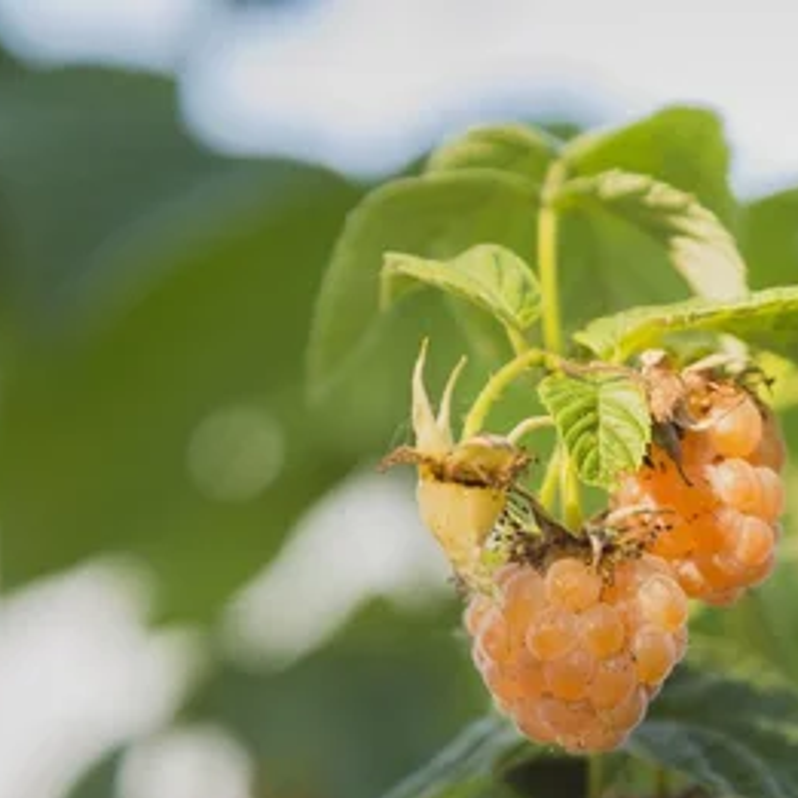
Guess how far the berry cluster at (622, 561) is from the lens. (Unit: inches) about 11.9 inches
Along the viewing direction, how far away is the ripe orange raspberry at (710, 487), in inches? about 12.1 inches
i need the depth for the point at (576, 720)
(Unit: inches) about 11.8 inches
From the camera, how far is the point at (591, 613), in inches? about 11.7 inches
